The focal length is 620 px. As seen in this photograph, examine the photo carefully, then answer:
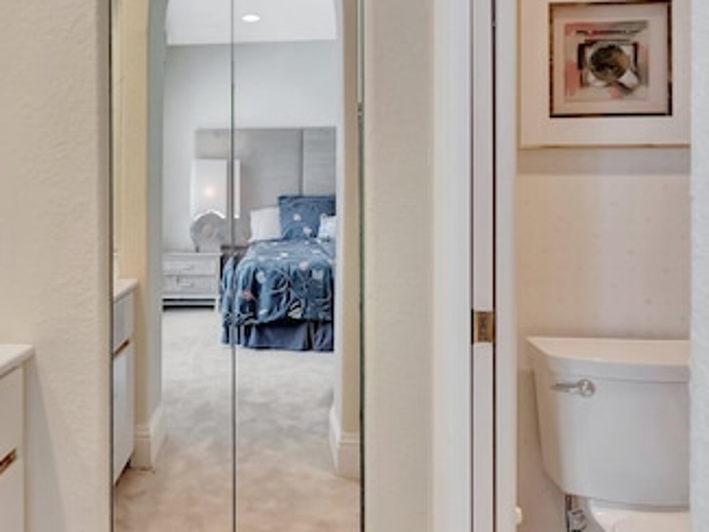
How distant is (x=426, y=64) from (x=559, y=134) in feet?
1.51

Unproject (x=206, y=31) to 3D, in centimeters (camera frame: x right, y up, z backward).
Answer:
(-42, 66, -168)

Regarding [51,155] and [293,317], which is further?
[293,317]

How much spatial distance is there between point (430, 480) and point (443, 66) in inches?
37.8

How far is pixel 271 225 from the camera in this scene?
5.93 feet

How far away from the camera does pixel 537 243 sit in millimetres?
1823

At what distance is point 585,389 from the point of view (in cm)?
169

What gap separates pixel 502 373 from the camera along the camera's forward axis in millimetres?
1301

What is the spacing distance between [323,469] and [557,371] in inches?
26.2

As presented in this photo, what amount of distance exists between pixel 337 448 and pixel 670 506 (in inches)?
31.5

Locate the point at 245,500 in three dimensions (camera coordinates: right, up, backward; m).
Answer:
(-0.32, -0.67, -1.80)

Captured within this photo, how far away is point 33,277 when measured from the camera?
58.1 inches

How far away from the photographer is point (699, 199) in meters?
0.41

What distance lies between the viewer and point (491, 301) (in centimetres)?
129

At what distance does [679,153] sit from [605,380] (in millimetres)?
646

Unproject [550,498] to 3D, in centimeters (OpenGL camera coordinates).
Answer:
(50, -62, -187)

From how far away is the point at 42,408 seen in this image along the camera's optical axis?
1.50 m

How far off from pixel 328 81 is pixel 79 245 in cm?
81

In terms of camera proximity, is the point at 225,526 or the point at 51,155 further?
the point at 225,526

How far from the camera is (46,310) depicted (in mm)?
1487

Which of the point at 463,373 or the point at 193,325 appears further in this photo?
the point at 193,325
